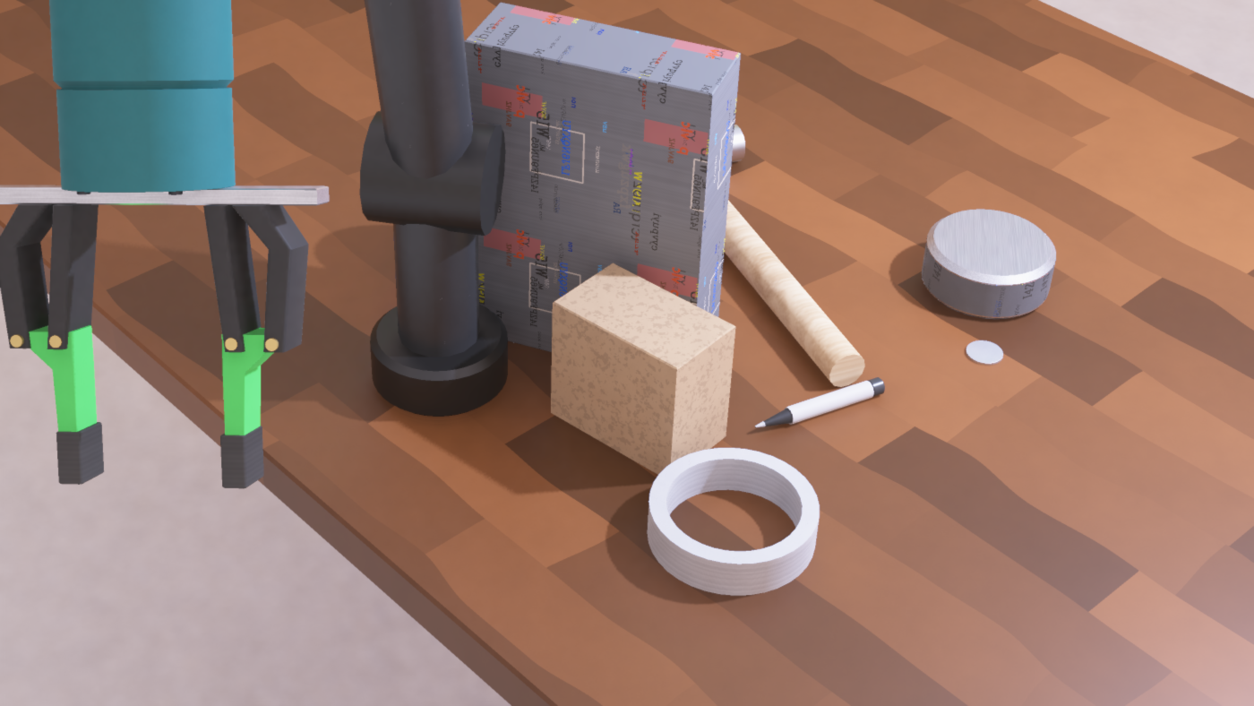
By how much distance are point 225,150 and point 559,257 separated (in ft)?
1.566

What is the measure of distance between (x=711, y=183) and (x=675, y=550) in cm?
21.5

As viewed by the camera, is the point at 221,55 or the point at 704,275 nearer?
the point at 221,55

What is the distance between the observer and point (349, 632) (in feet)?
6.569

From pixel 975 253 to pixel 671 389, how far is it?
281 mm

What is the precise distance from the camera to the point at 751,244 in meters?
1.250

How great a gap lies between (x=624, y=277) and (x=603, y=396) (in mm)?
72

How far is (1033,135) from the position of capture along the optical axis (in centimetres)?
142.1

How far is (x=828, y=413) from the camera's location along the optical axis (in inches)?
45.46

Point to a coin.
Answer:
[984,352]

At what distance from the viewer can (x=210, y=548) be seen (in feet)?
6.870

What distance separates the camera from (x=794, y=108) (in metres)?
1.440

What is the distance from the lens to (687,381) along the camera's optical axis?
1064 mm

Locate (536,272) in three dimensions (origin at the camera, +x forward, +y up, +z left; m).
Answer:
(1.157, 0.049, 0.055)

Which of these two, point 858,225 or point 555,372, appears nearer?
point 555,372

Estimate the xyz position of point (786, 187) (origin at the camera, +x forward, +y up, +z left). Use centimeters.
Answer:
(135.2, 11.8, -11.4)

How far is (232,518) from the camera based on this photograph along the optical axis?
2.134 m

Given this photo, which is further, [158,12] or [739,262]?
[739,262]
